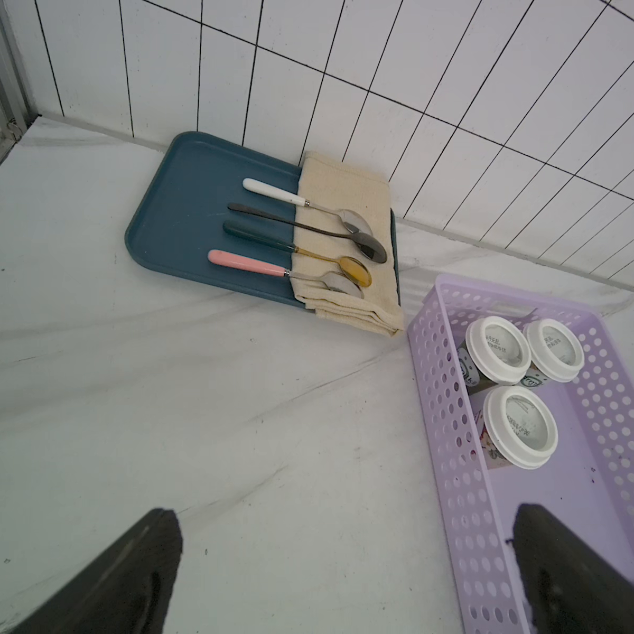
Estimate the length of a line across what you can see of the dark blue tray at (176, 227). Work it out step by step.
Real size ≈ 17.0 cm
Opposite edges: (146, 193), (293, 230)
Apparent size = √((293 − 146)² + (230 − 193)²) = 152 px
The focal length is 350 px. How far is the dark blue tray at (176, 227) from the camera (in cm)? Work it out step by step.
Distance = focal length × real size / apparent size = 350 × 17.0 / 152 = 39.1 cm
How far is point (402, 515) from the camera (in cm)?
32.5
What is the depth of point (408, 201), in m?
0.55
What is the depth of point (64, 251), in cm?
34.1
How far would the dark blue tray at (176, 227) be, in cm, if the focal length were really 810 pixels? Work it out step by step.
Distance = focal length × real size / apparent size = 810 × 17.0 / 152 = 90.6 cm
